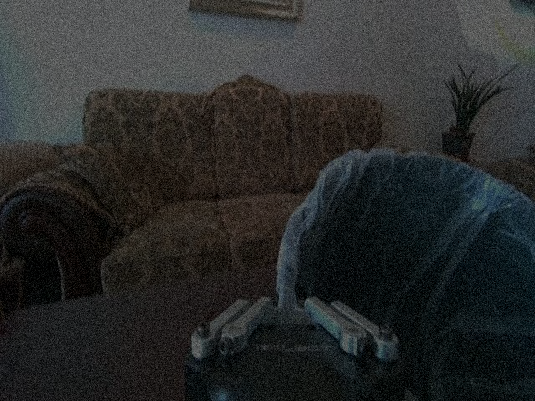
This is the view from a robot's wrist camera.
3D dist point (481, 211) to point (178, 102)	1.68 m
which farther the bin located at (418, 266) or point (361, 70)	Point (361, 70)
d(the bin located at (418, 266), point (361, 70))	2.28 m
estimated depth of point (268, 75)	2.09 m
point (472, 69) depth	2.65 m
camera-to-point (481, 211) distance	0.25 m
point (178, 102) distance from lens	1.68 m
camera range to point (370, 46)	2.29 m
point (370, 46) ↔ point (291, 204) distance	1.43 m
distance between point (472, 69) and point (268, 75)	2.09 m
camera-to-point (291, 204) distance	1.57 m
